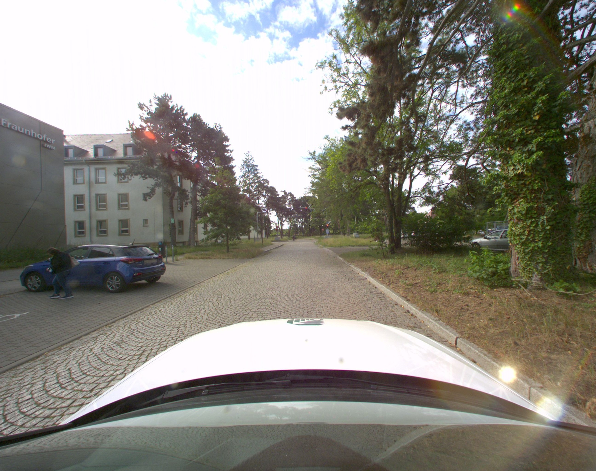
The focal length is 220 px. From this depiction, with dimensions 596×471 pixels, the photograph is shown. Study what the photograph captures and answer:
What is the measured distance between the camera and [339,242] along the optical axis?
27321 millimetres

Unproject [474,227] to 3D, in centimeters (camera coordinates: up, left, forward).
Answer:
(37, -897, 1164)

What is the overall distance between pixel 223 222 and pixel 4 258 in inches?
460

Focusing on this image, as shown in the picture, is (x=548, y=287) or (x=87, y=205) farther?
(x=87, y=205)

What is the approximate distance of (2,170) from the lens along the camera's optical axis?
14.0 m

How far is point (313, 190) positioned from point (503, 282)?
11.2 metres

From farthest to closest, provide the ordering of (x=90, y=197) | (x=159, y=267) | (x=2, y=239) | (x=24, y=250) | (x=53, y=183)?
(x=90, y=197)
(x=53, y=183)
(x=2, y=239)
(x=24, y=250)
(x=159, y=267)

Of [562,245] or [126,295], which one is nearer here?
[562,245]

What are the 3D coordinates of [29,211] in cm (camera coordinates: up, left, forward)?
(152, 1877, 1536)

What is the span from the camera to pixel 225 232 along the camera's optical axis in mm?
18088

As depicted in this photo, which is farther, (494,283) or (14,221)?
(14,221)

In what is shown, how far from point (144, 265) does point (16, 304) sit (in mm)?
2772

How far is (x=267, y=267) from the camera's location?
1092cm

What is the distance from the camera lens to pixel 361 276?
321 inches

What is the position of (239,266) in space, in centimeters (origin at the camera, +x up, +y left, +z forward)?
(-176, 348, 1229)

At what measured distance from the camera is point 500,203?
4405 millimetres

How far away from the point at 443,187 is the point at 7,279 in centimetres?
1899

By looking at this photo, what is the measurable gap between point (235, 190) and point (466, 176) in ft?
50.5

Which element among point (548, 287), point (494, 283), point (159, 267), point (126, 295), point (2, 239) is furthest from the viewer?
point (2, 239)

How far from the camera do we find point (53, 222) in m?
16.7

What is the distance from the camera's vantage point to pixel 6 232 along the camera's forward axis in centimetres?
1410

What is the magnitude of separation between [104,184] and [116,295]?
32.1m

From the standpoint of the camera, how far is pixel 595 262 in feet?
15.9
